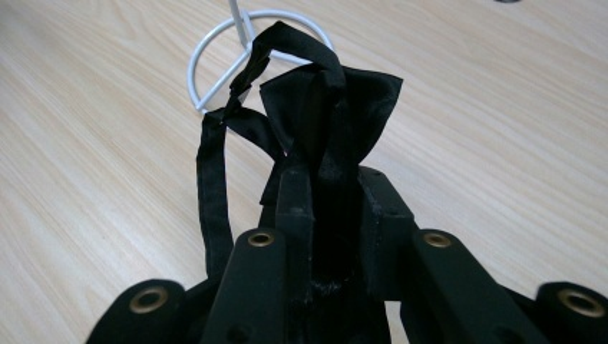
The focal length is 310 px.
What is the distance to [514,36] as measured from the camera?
28.5 cm

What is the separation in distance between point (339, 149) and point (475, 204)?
188mm

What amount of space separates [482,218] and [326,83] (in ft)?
0.648

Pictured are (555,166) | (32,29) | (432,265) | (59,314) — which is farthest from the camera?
(32,29)

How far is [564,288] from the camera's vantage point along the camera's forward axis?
0.059m

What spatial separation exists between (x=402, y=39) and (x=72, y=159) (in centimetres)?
31.1

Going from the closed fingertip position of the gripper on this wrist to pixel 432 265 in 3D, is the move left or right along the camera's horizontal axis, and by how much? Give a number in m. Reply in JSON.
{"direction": "right", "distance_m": 0.017}

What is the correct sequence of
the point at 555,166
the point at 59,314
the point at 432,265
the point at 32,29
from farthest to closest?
the point at 32,29, the point at 555,166, the point at 59,314, the point at 432,265

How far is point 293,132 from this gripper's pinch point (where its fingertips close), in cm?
2.4

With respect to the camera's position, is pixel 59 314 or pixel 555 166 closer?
pixel 59 314

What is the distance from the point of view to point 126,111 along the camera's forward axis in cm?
27.7

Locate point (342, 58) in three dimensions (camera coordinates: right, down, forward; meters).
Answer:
(0.035, -0.104, 0.286)

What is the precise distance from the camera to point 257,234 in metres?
0.073

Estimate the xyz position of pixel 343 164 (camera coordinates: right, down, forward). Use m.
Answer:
(0.011, -0.002, 0.089)

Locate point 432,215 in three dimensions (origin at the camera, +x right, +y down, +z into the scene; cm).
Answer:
(9.6, 3.3, 23.1)

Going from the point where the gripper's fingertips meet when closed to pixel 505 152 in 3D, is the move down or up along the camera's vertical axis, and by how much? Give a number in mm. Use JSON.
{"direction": "up", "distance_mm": 22}

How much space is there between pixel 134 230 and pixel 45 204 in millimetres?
82

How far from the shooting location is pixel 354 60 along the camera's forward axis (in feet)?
0.932

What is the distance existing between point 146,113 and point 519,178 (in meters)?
0.312

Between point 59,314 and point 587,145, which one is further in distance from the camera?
point 587,145

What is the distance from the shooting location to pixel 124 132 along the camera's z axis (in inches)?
10.63

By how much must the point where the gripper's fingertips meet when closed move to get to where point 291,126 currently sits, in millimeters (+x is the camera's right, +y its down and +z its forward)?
(-13, -23, 1)

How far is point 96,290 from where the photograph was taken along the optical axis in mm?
223

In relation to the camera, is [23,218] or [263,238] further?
[23,218]

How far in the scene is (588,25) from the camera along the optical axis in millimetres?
285

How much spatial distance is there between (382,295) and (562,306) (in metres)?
0.035

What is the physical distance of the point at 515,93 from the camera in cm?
26.4
